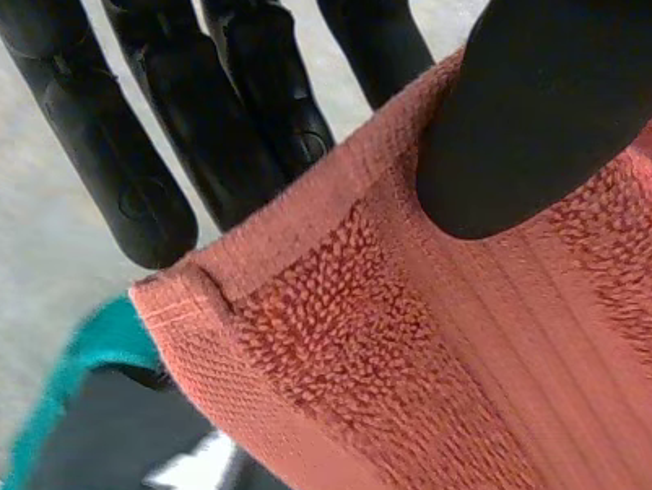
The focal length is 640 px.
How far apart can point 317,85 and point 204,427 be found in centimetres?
42.6

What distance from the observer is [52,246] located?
60.6 cm

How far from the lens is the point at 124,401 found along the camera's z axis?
37.3 centimetres

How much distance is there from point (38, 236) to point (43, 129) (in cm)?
10.0

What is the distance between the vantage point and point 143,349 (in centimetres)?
42.2

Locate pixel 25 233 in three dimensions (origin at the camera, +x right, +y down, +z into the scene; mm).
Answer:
(-281, -11, 596)

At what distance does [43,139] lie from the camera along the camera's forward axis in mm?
583

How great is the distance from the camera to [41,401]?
0.47 meters

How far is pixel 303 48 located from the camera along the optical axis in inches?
25.23

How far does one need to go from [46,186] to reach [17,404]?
8.68 inches

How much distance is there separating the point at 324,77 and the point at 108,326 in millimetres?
346

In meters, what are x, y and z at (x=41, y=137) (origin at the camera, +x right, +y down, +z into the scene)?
(-0.260, -0.098, 0.582)

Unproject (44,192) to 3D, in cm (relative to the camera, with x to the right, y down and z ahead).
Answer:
(-26.2, -4.8, 59.4)

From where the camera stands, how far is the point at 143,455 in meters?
0.29

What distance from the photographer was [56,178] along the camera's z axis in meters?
0.59

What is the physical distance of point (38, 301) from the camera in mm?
613
